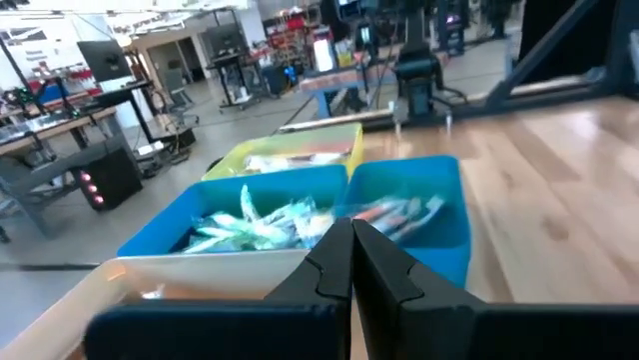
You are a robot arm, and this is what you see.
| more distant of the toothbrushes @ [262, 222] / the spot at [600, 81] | the spot at [600, 81] |
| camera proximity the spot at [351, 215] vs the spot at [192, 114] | the spot at [351, 215] |
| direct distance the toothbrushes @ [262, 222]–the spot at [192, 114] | 585.8 centimeters |
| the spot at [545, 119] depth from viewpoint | 58.7 centimeters |
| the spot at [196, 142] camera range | 456.7 centimeters |
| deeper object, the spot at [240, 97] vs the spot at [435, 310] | the spot at [240, 97] |
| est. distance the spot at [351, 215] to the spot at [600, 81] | 61.5 centimeters |
